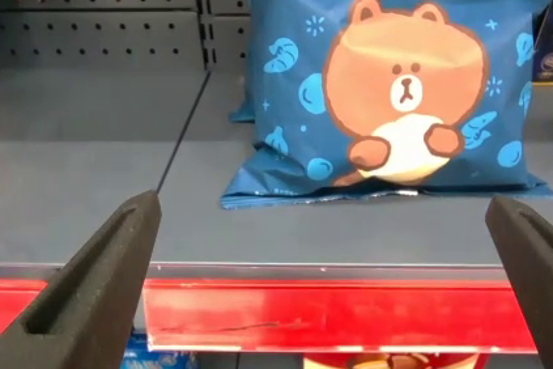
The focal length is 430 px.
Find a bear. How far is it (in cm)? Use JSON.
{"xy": [407, 64], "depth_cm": 25.9}
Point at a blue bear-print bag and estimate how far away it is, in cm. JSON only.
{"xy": [386, 104], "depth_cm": 26.8}
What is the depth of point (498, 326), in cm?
24.1
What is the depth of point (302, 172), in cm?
28.1
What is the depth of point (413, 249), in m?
0.245
